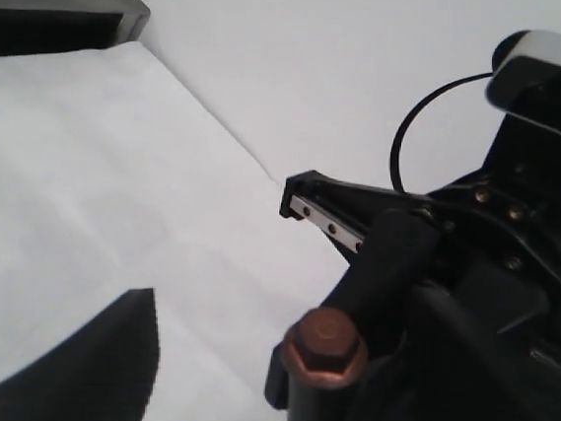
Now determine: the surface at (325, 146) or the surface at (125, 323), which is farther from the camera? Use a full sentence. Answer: Between the surface at (325, 146) and the surface at (125, 323), the one lying at greater depth is the surface at (325, 146).
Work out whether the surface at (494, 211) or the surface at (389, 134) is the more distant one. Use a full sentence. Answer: Depth comparison of the surface at (494, 211) and the surface at (389, 134): the farther is the surface at (389, 134).
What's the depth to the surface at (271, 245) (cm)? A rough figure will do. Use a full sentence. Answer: The distance from the camera to the surface at (271, 245) is 70 cm.
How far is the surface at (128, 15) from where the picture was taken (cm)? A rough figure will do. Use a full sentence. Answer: The estimated depth of the surface at (128, 15) from the camera is 74 cm.
